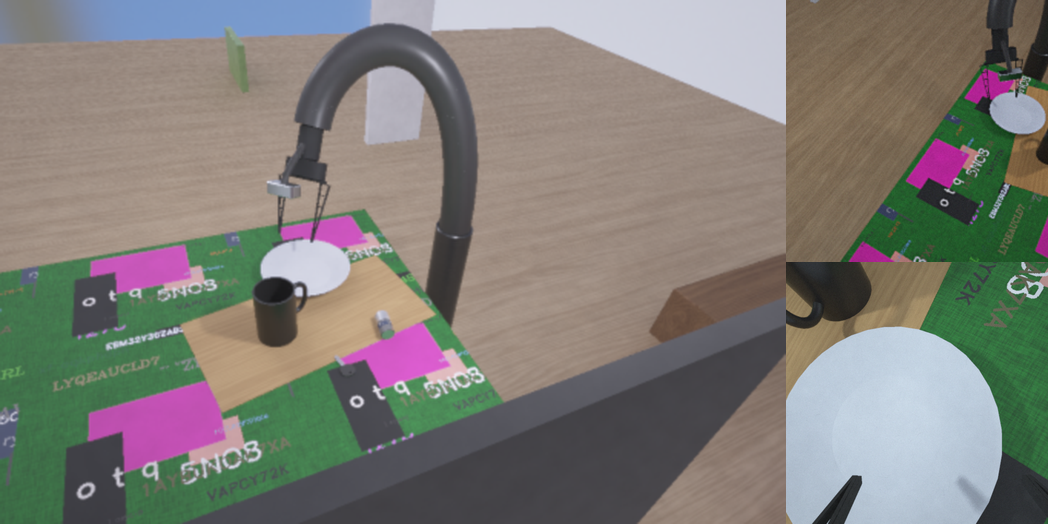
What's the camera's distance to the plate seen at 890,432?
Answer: 16.1 cm.
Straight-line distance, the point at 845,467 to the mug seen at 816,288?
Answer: 15.7 cm.
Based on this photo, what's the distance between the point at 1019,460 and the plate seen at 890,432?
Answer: 10.5 cm.
